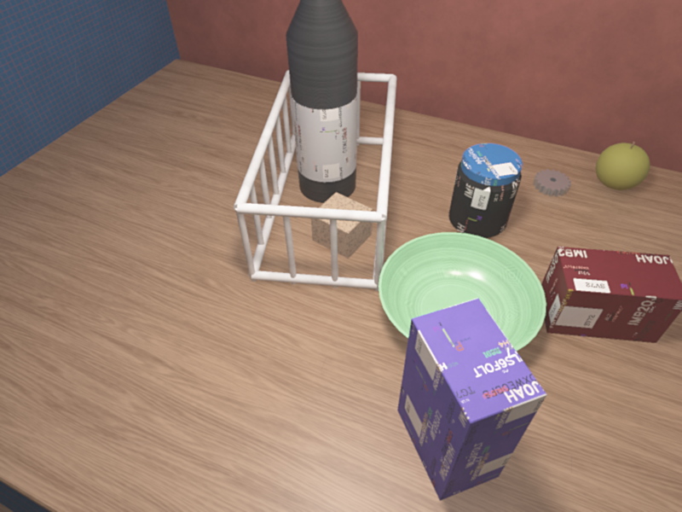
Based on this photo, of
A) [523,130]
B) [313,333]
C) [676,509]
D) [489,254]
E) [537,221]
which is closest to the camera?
[676,509]

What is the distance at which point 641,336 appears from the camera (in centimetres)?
56.7

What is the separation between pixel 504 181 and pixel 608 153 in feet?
0.76

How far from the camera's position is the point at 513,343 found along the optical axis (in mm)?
544

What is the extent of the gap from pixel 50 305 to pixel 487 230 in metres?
0.57

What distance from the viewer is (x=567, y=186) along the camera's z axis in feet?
2.46

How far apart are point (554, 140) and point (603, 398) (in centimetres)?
50.7

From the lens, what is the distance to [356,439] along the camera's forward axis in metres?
0.50

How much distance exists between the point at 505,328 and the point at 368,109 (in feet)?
1.70

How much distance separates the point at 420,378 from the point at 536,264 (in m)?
0.32

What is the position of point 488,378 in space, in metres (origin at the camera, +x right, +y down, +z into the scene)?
(0.108, 0.089, 0.366)

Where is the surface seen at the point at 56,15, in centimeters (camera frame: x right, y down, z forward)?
(-45.7, -38.5, 80.6)

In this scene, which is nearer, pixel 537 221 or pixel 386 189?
pixel 386 189

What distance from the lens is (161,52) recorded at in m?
1.03

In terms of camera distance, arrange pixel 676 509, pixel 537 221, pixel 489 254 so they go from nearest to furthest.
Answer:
pixel 676 509 < pixel 489 254 < pixel 537 221

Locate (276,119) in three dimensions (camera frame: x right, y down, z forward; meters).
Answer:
(-0.088, -0.187, 0.684)

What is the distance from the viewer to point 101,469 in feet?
1.58

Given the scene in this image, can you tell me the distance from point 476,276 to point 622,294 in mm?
165

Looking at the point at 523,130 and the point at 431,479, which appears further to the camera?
the point at 523,130

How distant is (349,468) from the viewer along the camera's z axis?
480 millimetres

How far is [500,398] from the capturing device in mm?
355

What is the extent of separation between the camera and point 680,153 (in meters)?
0.80

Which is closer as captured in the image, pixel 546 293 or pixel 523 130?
pixel 546 293
